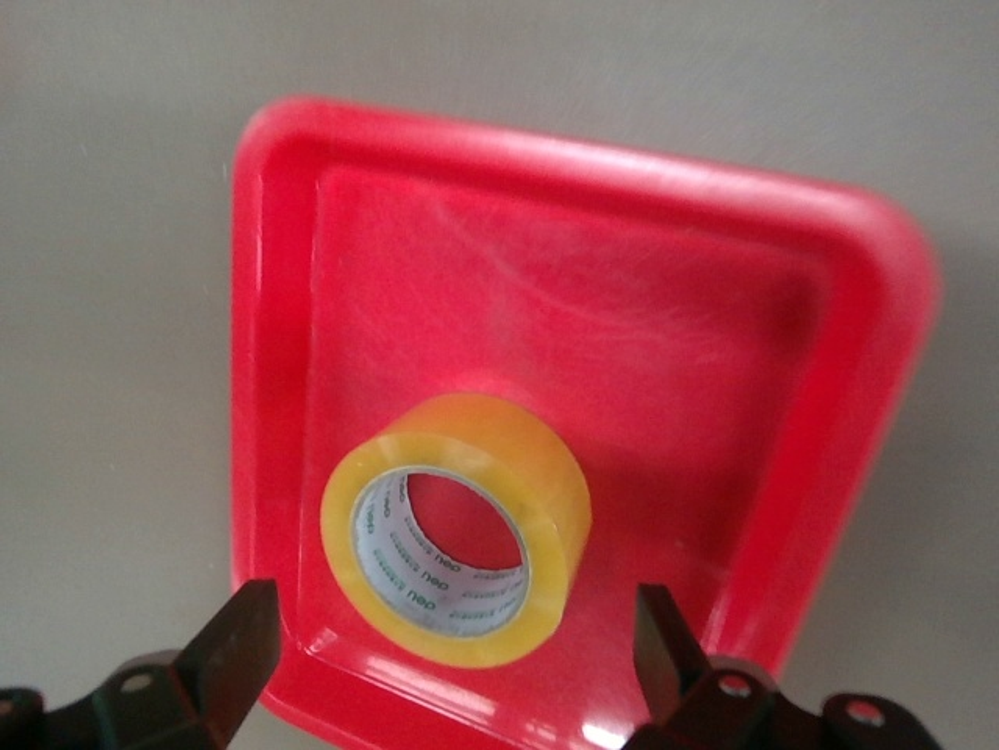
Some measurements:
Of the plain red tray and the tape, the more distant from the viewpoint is the tape.
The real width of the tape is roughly 12 cm.
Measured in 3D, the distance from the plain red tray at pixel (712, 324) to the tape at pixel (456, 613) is 17 cm.
